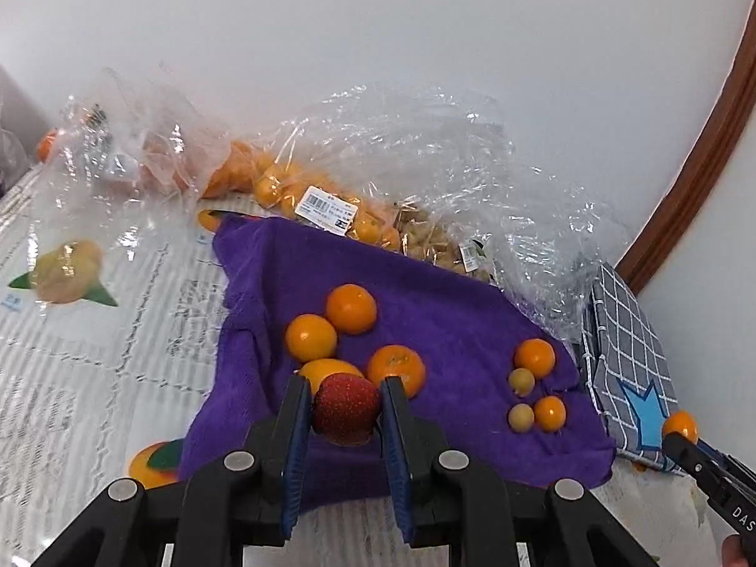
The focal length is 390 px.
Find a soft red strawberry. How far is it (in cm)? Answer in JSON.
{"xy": [348, 401], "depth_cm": 10.9}
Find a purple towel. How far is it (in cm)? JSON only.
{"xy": [282, 265], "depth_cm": 31.3}
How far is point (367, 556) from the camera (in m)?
0.181
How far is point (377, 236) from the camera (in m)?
0.401
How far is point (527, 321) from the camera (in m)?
0.390
